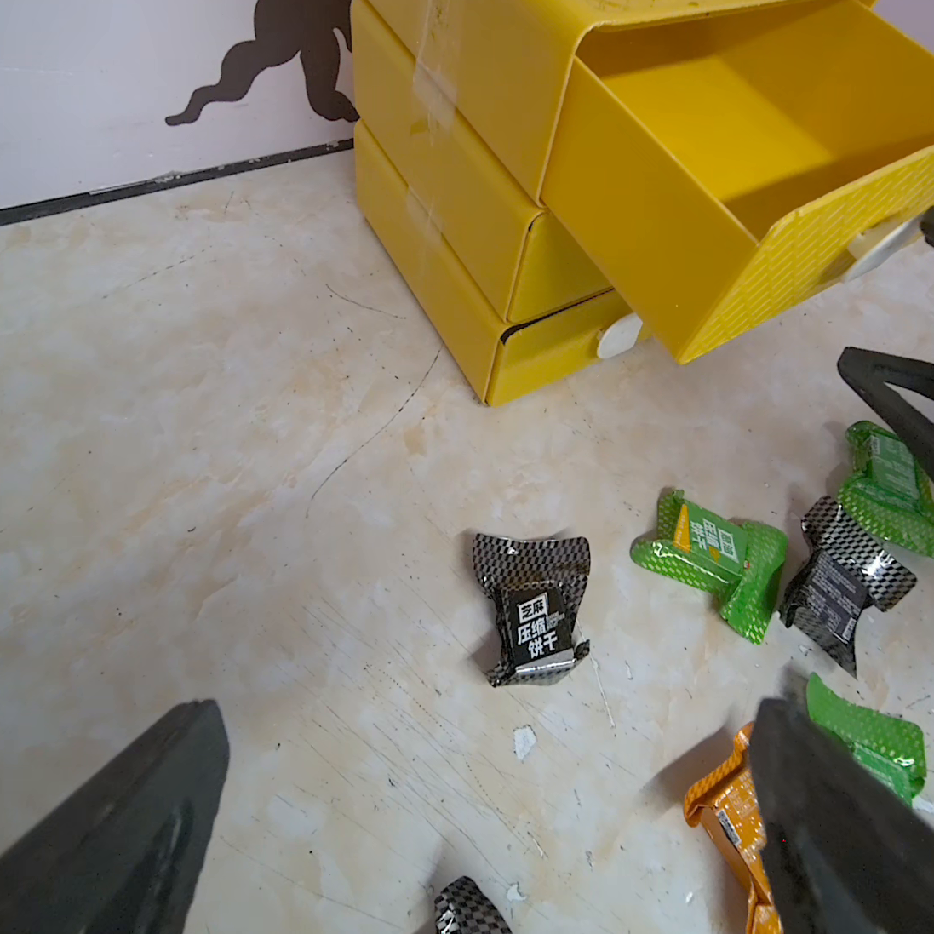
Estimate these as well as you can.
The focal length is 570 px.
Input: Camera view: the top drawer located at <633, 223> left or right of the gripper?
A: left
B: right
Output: B
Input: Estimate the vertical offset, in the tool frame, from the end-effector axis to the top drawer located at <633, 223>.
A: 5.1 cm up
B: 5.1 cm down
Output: A
